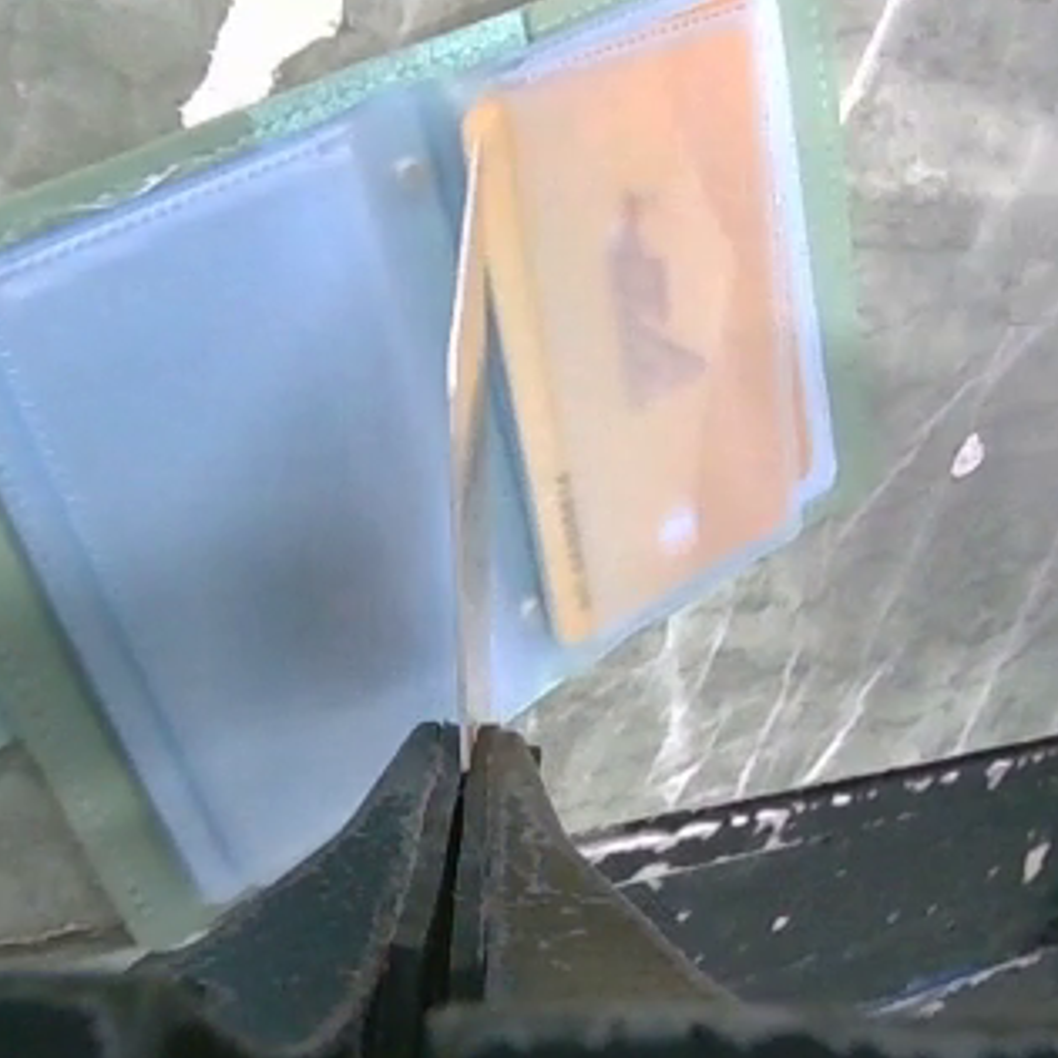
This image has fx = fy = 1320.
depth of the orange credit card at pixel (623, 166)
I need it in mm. Approximately 195 millimeters.
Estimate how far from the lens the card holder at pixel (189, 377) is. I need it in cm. Approximately 16.7 centimeters.
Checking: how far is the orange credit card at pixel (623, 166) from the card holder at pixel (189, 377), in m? Approximately 0.073 meters.
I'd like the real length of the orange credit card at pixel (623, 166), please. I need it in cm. Approximately 8.6 centimeters.
